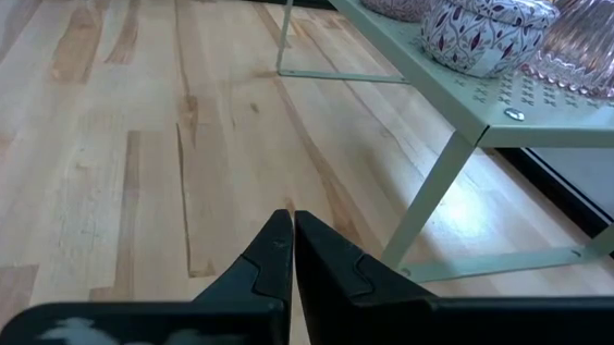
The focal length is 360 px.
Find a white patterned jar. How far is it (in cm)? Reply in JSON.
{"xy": [489, 19], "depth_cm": 17.1}
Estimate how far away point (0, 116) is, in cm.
30.2
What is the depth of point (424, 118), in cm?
43.9
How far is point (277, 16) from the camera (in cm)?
62.0
